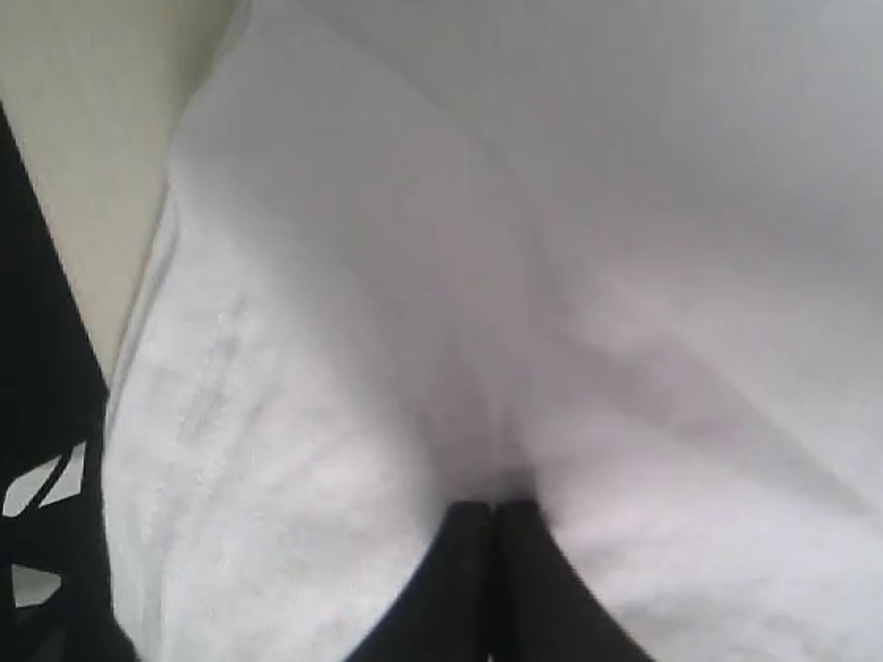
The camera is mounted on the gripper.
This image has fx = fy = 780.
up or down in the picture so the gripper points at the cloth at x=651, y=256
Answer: Up
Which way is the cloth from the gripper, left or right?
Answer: Right
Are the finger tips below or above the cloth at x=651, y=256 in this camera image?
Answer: Below
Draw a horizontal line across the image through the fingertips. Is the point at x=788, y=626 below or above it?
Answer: Below
